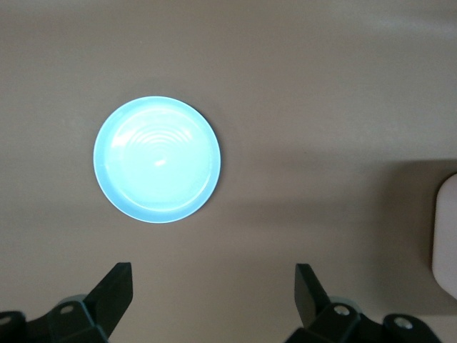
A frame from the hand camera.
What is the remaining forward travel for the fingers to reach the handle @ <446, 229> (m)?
0.233 m

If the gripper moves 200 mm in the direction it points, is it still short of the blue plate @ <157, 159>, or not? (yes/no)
yes

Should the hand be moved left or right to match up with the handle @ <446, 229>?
right

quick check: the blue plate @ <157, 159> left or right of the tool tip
left

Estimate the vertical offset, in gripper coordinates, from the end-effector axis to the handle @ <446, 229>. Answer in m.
down 0.038 m

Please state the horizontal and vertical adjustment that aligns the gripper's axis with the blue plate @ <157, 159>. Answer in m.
left 0.101 m; up 0.062 m

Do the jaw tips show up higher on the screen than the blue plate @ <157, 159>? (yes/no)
no

